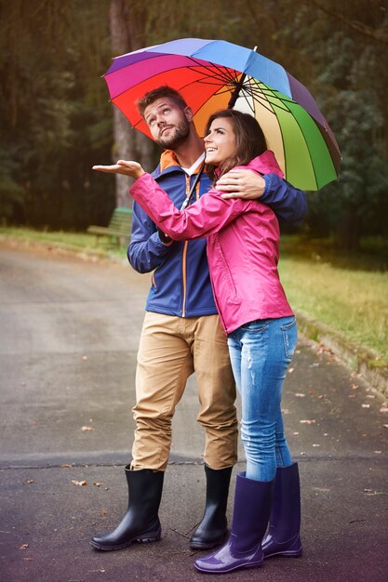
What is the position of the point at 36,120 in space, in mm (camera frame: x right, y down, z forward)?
(-5051, -5485, 28984)

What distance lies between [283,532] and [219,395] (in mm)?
673

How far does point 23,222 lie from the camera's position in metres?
35.8

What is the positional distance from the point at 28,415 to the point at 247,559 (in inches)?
132

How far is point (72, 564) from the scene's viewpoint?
13.0ft

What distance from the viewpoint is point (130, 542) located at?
4180 millimetres

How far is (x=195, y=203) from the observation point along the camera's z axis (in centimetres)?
377

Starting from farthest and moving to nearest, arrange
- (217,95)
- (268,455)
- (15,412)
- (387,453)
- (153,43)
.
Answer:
(153,43)
(15,412)
(387,453)
(217,95)
(268,455)

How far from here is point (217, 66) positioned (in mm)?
4430

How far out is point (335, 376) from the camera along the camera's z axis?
26.2ft

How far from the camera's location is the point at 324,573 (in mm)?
3867

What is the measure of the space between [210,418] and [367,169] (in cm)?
1812

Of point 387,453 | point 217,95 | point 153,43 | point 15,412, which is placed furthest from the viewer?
point 153,43

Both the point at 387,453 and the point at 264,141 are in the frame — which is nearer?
the point at 264,141

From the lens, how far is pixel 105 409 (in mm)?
7031

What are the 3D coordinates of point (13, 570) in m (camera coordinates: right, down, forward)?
(-0.78, 1.21, 3.90)

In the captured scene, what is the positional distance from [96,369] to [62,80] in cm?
2212

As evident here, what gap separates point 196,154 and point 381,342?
4864 mm

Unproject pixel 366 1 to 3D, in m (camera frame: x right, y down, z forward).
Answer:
(2.16, -3.64, 11.33)

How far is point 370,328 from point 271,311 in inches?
231

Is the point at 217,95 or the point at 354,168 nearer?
the point at 217,95

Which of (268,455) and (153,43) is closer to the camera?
(268,455)

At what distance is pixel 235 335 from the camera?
3850mm
